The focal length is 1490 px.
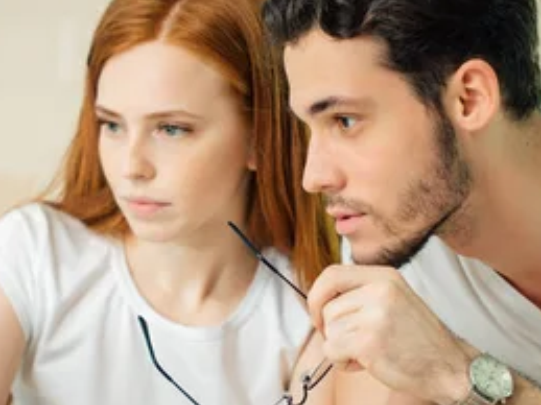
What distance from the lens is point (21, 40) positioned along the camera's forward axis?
299 cm

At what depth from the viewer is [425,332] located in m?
1.35

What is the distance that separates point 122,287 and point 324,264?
0.83 feet

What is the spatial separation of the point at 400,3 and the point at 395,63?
62 millimetres

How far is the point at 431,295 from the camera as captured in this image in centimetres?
165

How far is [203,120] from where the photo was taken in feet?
5.77

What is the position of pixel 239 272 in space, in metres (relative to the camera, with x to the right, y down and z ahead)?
(-0.04, 0.09, 1.89)

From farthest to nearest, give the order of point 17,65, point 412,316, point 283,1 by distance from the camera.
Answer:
1. point 17,65
2. point 283,1
3. point 412,316

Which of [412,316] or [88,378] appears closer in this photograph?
[412,316]

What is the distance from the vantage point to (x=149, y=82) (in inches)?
68.7

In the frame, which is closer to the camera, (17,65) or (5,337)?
(5,337)

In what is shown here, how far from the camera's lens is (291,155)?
1.83m

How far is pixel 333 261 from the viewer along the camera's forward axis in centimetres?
188

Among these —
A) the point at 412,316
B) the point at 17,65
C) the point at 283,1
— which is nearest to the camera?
the point at 412,316

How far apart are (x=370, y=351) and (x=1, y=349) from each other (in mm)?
574

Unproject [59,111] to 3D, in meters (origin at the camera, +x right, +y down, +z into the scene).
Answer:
(-0.42, -0.18, 2.99)

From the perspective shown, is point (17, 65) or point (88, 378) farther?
point (17, 65)

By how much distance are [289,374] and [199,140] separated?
312 mm

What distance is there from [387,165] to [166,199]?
315 millimetres

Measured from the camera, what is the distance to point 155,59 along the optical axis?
1757mm

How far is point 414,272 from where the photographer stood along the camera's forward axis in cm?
166

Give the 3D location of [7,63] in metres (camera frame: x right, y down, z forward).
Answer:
(-0.53, -0.28, 2.98)

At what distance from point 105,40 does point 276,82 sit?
0.70ft
